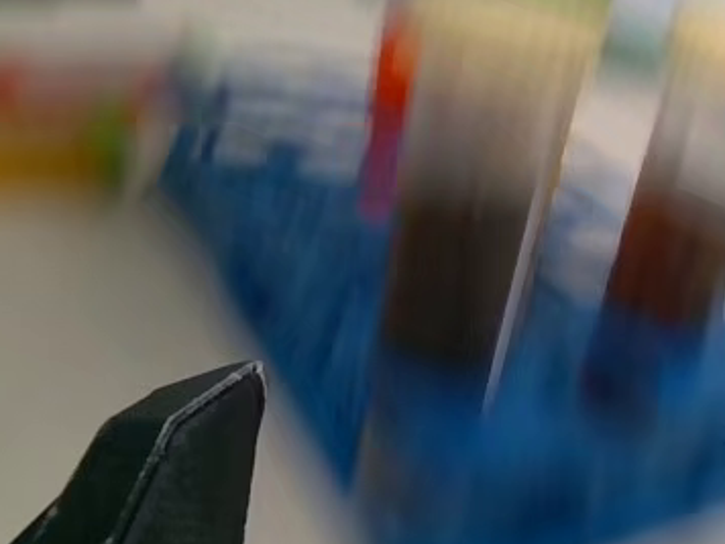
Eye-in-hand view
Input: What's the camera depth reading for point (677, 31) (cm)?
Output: That's 16.9 cm.
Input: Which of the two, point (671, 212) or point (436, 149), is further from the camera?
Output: Point (671, 212) is the more distant one.
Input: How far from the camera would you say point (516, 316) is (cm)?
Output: Its depth is about 16.1 cm.
